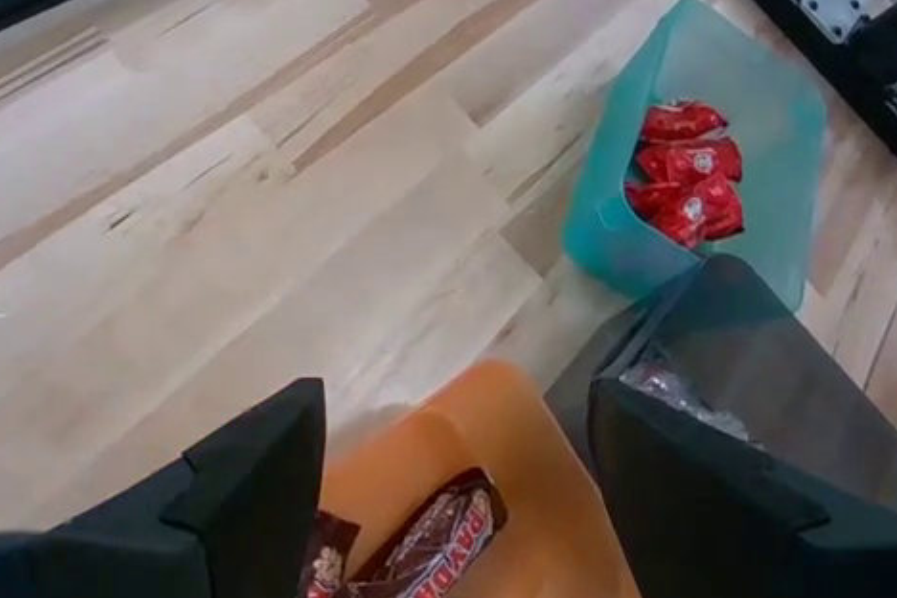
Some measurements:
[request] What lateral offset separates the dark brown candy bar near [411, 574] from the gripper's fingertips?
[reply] 0.009 metres to the left
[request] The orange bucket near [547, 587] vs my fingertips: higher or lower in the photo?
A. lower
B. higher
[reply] A
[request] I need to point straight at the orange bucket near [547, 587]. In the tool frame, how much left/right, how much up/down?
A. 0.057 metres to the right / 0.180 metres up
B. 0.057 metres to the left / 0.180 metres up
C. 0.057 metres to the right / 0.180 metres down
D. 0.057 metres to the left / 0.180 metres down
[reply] C
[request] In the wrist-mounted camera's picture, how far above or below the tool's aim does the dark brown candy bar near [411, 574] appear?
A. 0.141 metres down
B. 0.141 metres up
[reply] A
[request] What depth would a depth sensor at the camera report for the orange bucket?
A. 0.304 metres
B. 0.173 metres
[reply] A
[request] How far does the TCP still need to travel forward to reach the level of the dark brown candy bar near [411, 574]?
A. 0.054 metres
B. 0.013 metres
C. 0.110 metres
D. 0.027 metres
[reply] C
